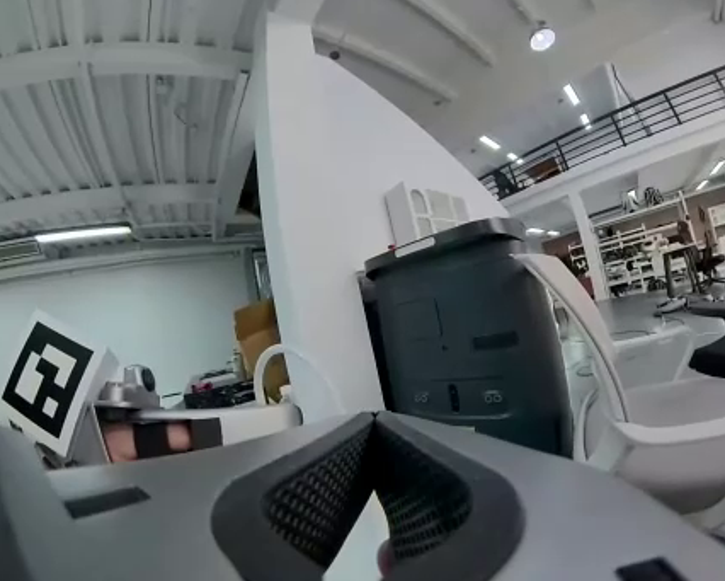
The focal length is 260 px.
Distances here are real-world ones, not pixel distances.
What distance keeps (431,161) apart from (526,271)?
2615mm

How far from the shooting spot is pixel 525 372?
578mm

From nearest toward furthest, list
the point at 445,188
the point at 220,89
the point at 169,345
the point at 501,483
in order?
the point at 501,483 → the point at 220,89 → the point at 445,188 → the point at 169,345

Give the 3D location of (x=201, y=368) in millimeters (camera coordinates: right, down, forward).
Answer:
(-2366, 1137, 3379)

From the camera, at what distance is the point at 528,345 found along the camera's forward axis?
580 millimetres

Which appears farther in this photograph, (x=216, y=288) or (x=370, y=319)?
(x=216, y=288)

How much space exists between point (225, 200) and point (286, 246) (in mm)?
2463

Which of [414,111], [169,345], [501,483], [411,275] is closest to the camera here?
[501,483]

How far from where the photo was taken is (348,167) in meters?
2.049

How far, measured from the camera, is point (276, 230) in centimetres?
75.9

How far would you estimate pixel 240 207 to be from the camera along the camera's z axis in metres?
3.030

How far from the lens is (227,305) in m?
3.807

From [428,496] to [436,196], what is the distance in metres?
2.542

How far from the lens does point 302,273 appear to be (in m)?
0.751

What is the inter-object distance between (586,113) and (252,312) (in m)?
6.303

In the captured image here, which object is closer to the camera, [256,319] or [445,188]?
[256,319]

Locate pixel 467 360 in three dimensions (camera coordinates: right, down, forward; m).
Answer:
(0.286, 0.193, 0.658)

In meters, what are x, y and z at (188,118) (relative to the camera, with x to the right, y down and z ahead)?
(-1.428, -1.383, 1.649)

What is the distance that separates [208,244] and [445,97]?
5597 millimetres

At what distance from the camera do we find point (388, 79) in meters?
4.462

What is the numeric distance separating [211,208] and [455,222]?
3.055m

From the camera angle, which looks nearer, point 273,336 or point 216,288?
point 273,336

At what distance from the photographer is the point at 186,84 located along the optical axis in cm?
133.0
